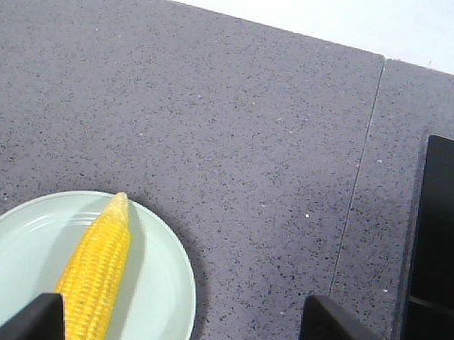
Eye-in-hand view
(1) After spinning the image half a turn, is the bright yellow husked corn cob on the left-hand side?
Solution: No.
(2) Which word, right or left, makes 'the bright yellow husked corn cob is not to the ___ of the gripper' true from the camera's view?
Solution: Right.
